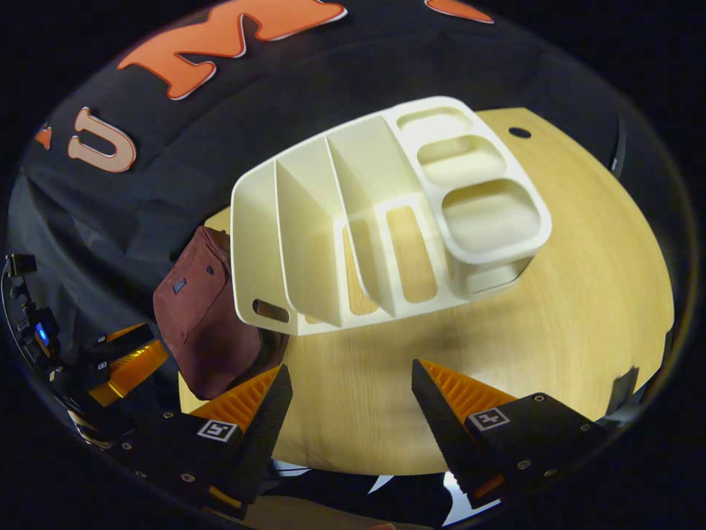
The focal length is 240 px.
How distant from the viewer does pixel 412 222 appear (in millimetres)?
362

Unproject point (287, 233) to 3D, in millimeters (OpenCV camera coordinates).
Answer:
(-80, -44, 284)

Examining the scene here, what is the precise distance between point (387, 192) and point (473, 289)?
217mm

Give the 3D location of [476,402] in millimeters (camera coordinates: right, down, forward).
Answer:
(60, 72, 83)

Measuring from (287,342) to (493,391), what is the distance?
0.338 meters

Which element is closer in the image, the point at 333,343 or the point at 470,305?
the point at 470,305

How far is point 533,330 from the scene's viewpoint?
0.226 m

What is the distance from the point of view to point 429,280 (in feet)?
1.053

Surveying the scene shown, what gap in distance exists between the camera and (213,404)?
0.269 ft

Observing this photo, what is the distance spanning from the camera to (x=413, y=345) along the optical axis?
289 millimetres

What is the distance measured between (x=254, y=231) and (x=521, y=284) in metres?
0.399

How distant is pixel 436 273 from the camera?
12.56 inches

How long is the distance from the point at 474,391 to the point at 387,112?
31.3 centimetres

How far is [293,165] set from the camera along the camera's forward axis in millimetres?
301

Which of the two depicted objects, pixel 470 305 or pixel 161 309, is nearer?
pixel 470 305

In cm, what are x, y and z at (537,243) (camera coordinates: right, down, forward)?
(15.1, -2.1, 14.9)

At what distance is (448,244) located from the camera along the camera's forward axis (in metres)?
0.171

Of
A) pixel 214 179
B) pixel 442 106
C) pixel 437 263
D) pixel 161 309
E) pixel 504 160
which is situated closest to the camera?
pixel 504 160

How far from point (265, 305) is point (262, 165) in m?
0.232

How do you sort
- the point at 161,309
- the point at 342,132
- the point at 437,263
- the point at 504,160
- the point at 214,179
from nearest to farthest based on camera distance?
the point at 504,160 → the point at 342,132 → the point at 437,263 → the point at 161,309 → the point at 214,179

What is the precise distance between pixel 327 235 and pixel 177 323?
14.97 inches

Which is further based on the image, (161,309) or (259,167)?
(161,309)

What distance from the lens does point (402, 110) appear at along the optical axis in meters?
0.226
